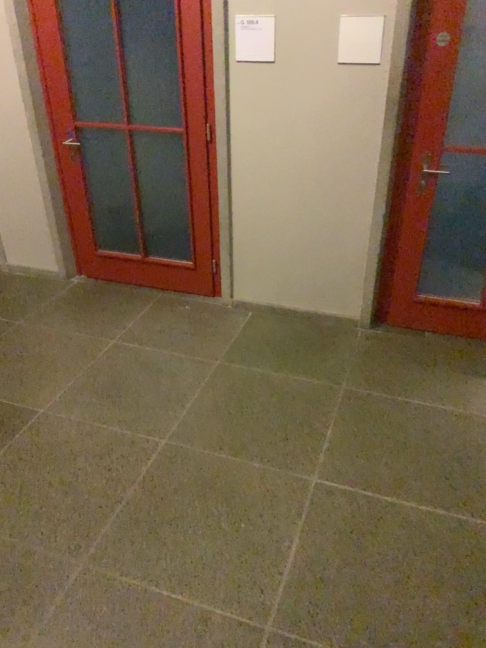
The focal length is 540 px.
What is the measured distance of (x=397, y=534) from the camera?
82.4 inches

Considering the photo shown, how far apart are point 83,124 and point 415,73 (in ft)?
7.02

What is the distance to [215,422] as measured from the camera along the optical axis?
8.74 feet

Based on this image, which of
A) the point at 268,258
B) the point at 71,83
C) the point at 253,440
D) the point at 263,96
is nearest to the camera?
the point at 253,440

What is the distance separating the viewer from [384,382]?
9.50 feet

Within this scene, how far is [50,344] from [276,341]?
53.7 inches

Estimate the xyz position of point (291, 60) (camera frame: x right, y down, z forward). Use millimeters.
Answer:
(255, -1328, 2795)

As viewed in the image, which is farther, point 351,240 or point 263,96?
point 351,240

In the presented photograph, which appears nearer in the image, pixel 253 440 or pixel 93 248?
pixel 253 440

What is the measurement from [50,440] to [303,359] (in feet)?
4.63

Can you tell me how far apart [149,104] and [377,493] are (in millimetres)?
2580

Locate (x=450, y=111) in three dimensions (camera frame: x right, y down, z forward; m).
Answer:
(1.05, -1.04, 2.73)

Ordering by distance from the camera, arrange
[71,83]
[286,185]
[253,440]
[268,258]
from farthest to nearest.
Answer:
[71,83], [268,258], [286,185], [253,440]

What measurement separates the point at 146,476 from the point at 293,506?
65 cm

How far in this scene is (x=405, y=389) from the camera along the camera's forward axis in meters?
2.84

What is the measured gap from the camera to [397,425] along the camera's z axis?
2609mm

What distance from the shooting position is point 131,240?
12.7 feet

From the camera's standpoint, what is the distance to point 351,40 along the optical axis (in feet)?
8.73

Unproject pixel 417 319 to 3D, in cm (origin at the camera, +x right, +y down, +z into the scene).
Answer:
(108, 1, 331)

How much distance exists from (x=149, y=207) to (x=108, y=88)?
2.88ft

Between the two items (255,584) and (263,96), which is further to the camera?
(263,96)

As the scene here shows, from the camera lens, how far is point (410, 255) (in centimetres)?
318

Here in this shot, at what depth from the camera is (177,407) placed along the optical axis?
9.07 ft
